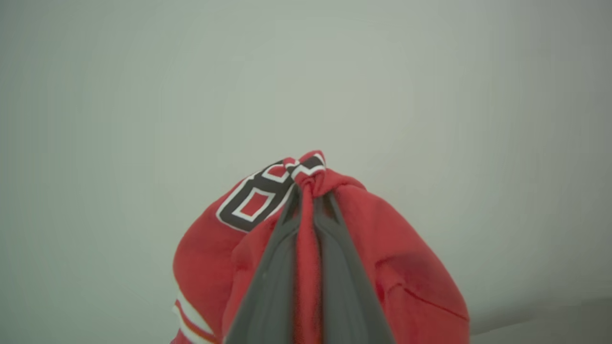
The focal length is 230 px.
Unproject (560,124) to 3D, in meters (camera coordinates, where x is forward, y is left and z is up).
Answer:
(0.482, -0.560, 0.127)

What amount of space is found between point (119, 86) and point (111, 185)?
163mm

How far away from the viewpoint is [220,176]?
16.04 inches

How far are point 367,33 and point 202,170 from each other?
1.218 feet

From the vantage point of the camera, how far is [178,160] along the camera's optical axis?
39.4cm

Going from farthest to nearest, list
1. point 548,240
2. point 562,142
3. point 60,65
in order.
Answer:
1. point 548,240
2. point 562,142
3. point 60,65

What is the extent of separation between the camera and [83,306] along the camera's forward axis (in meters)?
0.420

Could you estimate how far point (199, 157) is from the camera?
39.7cm

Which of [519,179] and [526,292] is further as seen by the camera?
[526,292]

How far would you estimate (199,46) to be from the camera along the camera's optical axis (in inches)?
14.52

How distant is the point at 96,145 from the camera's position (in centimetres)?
37.2

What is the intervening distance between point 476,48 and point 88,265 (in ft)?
2.717

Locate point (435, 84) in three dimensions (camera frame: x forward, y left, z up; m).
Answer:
(0.429, -0.244, 0.182)

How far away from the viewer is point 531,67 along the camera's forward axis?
0.450m

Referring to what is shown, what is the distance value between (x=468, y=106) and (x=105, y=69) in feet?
2.107

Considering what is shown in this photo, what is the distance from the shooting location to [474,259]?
0.518m

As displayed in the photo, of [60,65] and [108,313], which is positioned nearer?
[60,65]
